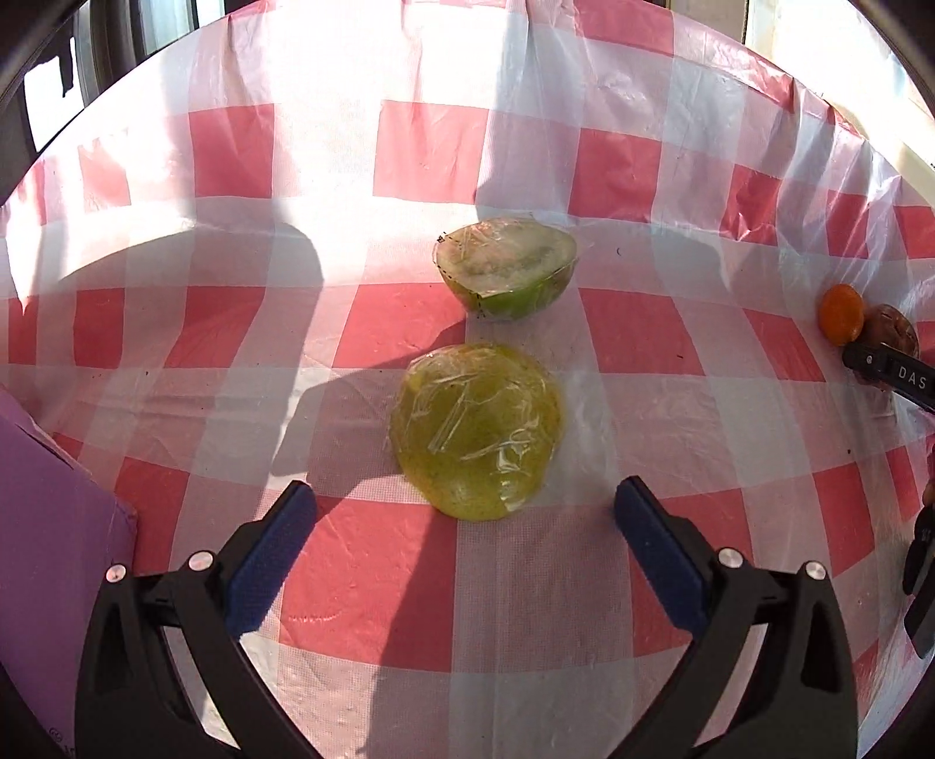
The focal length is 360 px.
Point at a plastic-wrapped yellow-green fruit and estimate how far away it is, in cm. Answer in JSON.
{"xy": [475, 422], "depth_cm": 10.1}
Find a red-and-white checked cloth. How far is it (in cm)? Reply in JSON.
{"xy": [222, 285], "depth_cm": 17.2}
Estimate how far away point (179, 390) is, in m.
0.14
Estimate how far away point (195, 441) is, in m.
0.13
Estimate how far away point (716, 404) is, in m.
0.13
